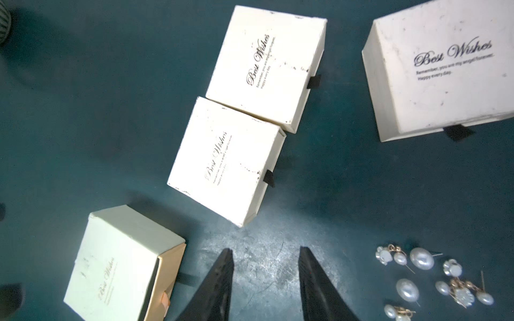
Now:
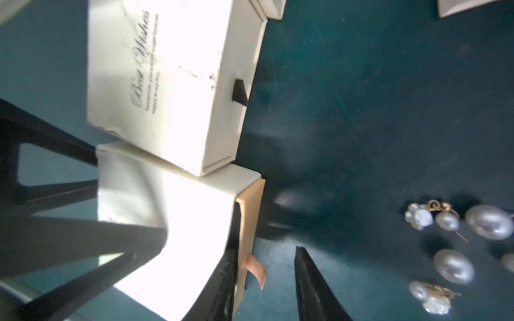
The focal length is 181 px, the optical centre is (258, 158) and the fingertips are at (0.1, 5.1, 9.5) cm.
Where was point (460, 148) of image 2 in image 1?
[401, 212]
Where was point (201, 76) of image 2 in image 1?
[252, 171]
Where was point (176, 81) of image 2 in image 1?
[236, 171]
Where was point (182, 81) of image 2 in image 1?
[239, 171]
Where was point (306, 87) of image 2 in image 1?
[311, 169]
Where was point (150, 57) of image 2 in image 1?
[222, 155]
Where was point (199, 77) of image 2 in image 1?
[250, 171]
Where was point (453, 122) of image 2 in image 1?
[395, 196]
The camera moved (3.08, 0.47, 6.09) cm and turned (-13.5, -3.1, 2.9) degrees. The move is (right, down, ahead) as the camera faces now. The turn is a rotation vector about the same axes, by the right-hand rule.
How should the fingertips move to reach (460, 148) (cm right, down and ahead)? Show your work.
Match in image 1: (401, 212)
Lens distortion: small
With the camera's turn undone = (401, 212) rotated by (13.5, 3.1, -2.9) degrees = (413, 162)
Parallax in x = 413 - 460 = -47 px
Pixels from centre = 413 - 258 = 155 px
Depth = (focal length * move right - pixels from centre * move ahead) / parallax = (181 * 3.08 - 155 * 6.09) / (-47) = (557.48 - 943.95) / (-47) = -386.47 / (-47) = 8.2 cm
Right of the camera = (x - centre x) * depth / focal length = (460 - 258) * 8.2 / 181 = 9.2 cm
Down from the camera = (y - centre y) * depth / focal length = (148 - 158) * 8.2 / 181 = -0.5 cm
From the fingertips = (right, down, depth) - fingertips = (9.2, -0.5, 8.2) - (0.1, 5.1, 9.5) = (9.1, -5.6, -1.3) cm
Is that point where the fingertips would close? no
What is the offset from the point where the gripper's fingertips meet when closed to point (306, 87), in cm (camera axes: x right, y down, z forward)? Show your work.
Match in image 1: (311, 169)
Lens distortion: small, but non-square pixels can throw off triangulation
Estimated depth: about 10.0 cm
Right of the camera: about 2.7 cm
Down from the camera: about -3.6 cm
From the fingertips = (right, down, depth) - fingertips = (2.7, -3.6, 10.0) - (0.1, 5.1, 9.5) = (2.6, -8.7, 0.5) cm
Is that point where the fingertips would close? no
